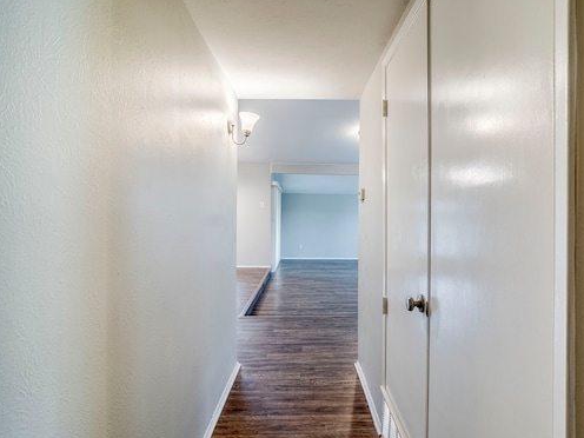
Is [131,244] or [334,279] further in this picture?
[334,279]

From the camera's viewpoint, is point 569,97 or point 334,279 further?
point 334,279

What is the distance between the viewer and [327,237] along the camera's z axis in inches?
356

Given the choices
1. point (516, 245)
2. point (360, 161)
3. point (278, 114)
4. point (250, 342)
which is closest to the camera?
point (516, 245)

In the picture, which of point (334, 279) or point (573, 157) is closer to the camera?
point (573, 157)

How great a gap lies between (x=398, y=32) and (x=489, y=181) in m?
1.00

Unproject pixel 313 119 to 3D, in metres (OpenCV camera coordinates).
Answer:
(0.27, -1.15, 3.51)

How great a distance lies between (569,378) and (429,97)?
2.97 feet

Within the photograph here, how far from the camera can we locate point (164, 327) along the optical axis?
1.14 metres

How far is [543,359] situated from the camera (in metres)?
0.52

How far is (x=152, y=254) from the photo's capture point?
3.41ft

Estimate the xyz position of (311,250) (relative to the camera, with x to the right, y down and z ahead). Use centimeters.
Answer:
(62, 92, 905)

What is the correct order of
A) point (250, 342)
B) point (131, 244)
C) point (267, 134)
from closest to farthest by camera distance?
point (131, 244)
point (250, 342)
point (267, 134)

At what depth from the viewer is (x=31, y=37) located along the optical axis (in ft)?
1.92

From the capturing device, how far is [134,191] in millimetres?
936

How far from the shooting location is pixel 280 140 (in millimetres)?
4568

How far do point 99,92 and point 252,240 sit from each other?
5903mm

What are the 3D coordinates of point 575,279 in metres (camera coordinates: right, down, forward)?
(0.46, 0.10, 0.46)

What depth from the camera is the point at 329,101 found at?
2.94 m

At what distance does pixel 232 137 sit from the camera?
2.20 meters

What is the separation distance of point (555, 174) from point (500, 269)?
24cm

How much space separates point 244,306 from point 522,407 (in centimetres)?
358

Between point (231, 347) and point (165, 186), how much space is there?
1.52m
